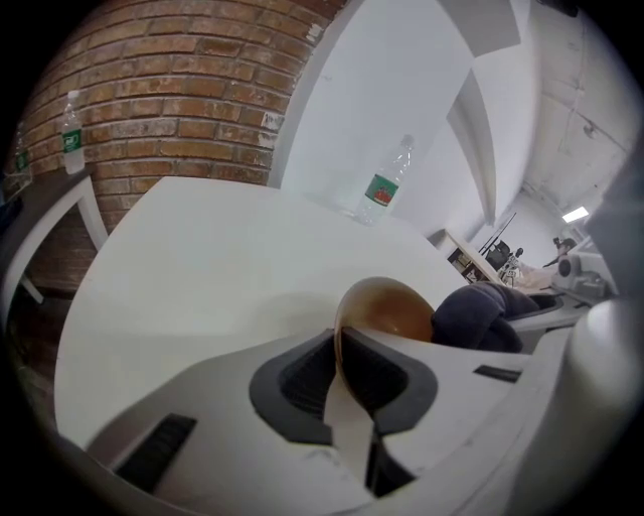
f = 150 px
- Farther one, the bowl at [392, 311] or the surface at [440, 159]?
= surface at [440, 159]
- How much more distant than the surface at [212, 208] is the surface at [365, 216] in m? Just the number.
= 0.167
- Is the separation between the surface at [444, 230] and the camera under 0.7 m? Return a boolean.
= false
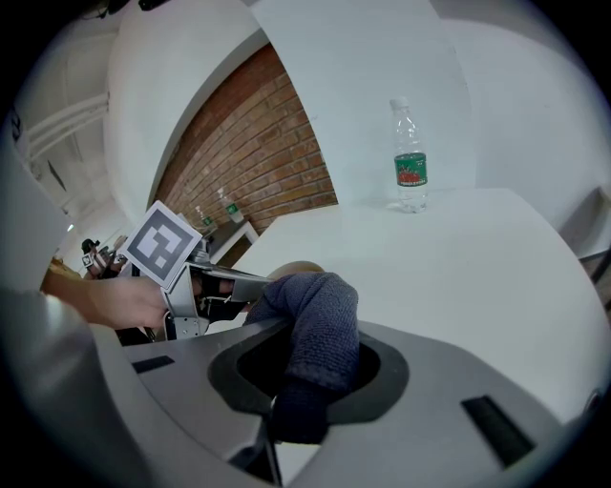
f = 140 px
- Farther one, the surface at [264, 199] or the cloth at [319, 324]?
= surface at [264, 199]
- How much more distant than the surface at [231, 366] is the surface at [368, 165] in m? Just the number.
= 0.292
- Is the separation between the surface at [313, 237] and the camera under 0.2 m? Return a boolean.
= false
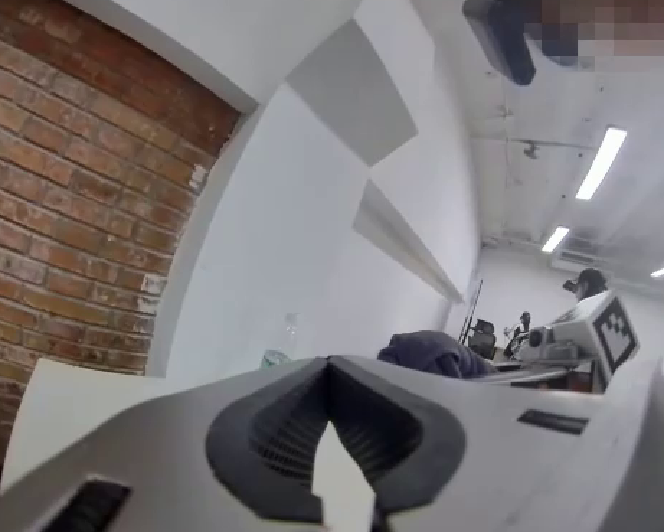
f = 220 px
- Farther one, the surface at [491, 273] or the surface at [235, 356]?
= surface at [491, 273]
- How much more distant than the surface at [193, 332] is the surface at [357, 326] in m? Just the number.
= 0.905
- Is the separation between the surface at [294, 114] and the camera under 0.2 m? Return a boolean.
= false
